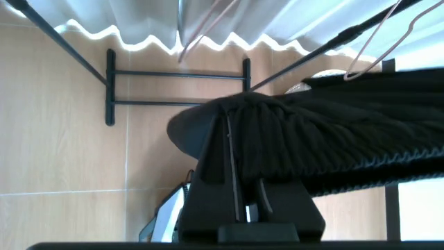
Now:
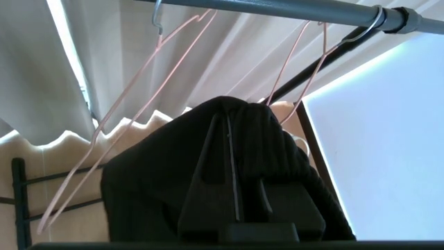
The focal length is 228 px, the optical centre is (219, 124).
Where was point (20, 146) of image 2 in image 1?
[114, 40]
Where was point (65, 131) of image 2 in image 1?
[150, 35]
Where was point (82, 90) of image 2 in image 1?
out of view
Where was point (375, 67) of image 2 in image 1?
out of view
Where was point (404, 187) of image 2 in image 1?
out of view
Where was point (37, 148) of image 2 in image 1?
[126, 45]
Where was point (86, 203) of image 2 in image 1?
[157, 103]
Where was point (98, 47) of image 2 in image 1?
out of view
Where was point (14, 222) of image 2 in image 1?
[104, 101]
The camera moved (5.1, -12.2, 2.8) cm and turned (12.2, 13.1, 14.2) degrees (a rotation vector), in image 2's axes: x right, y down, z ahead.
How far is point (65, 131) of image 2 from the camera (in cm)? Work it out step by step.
Match in image 1: (150, 35)
Lens distortion: small
Corrected for the turn = (150, 35) rotated by (-12.2, -13.1, -14.2) degrees = (78, 107)
Shift in y = 107 - 131 = -24 px
Pixels from centre = 107 - 124 = -17 px
Depth = (focal length × move down - pixels from centre × move ahead) / shift = (228 × (-12.2) - (-17) × 2.8) / (-24) = (-2781.6 - (-47.6)) / (-24) = -2734 / (-24) = 113.9 cm
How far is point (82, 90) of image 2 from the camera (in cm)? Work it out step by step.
Match in image 1: out of view, so can't triangulate
Estimated depth ≈ 74.8 cm
